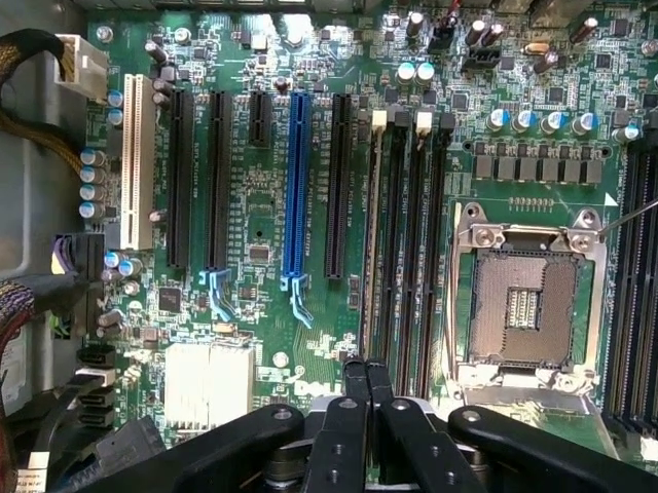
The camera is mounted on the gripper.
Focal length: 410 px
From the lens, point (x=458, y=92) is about 19.8 cm away.
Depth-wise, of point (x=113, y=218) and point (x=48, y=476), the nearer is point (x=48, y=476).
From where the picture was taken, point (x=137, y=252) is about 21.3 cm away.
